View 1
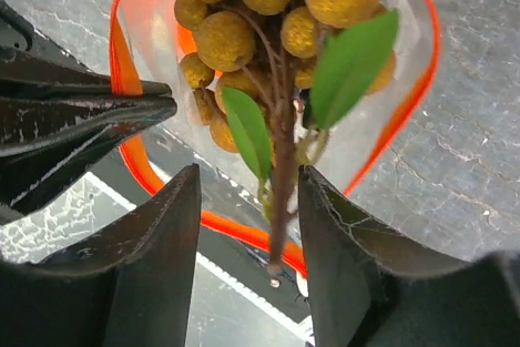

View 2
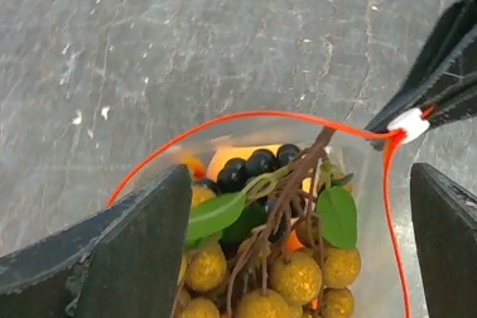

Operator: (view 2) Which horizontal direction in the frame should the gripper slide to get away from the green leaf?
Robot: left
